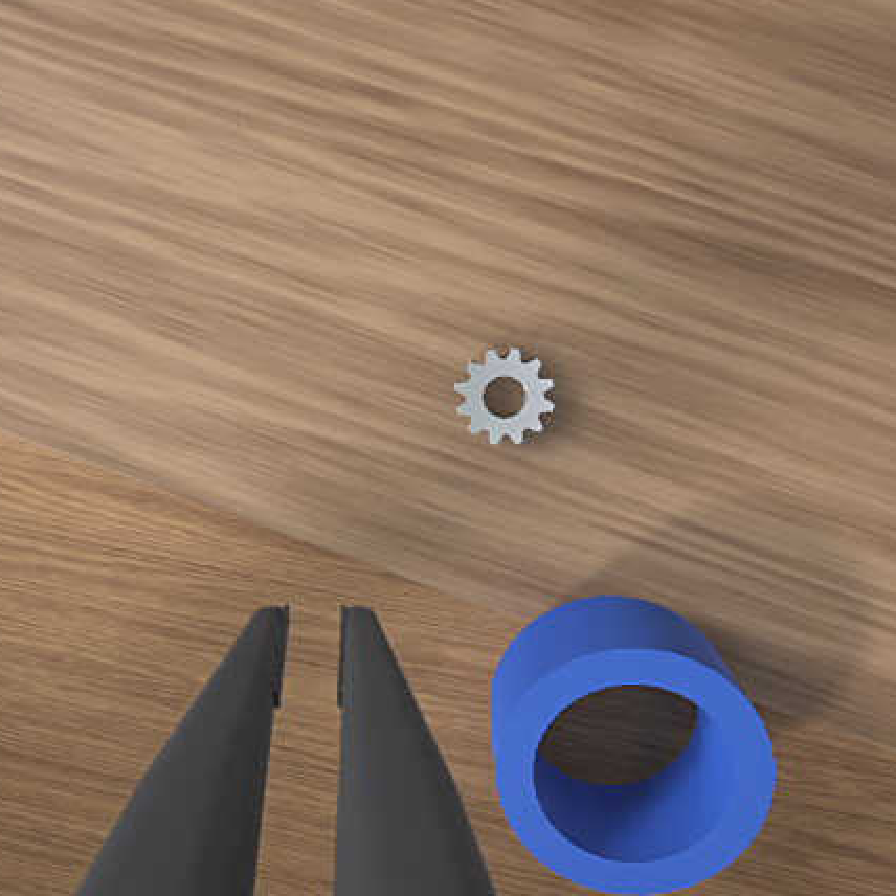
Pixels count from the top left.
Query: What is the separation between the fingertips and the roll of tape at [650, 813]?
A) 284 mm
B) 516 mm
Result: A
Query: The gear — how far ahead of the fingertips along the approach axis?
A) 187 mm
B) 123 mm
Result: A
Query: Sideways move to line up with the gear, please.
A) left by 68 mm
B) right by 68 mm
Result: B
